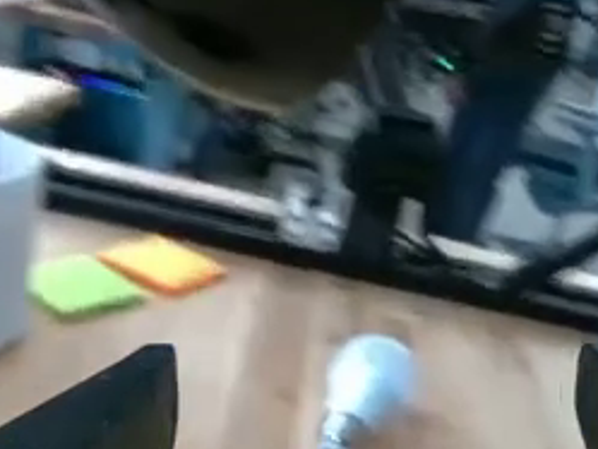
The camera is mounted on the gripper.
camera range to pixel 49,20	84.9 inches
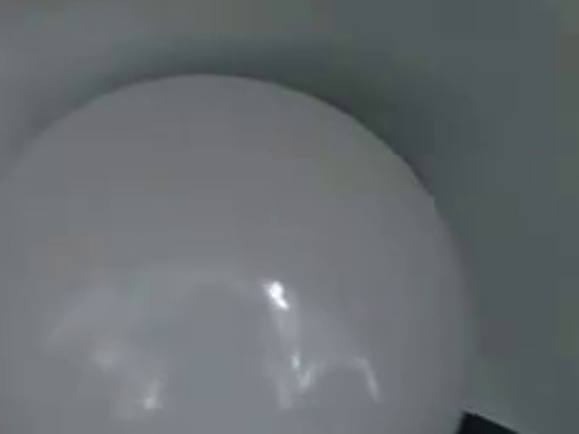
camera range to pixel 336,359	3.2 inches
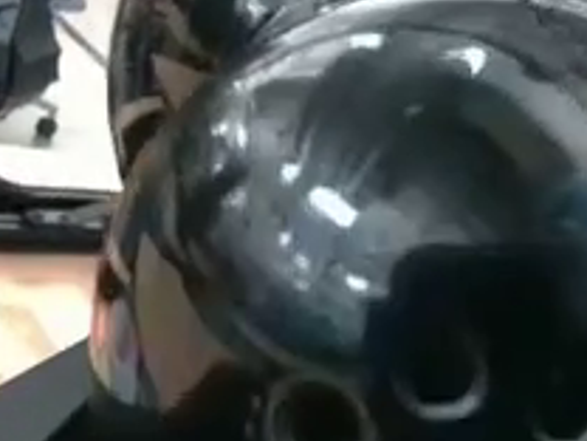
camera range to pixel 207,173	2.6 inches
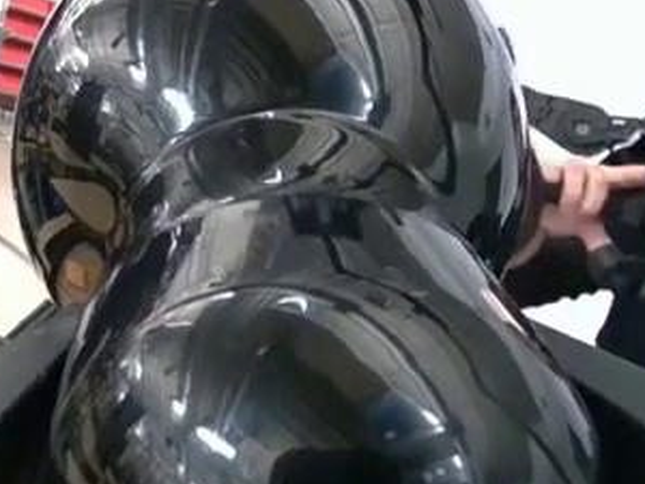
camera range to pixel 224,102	4.1 inches
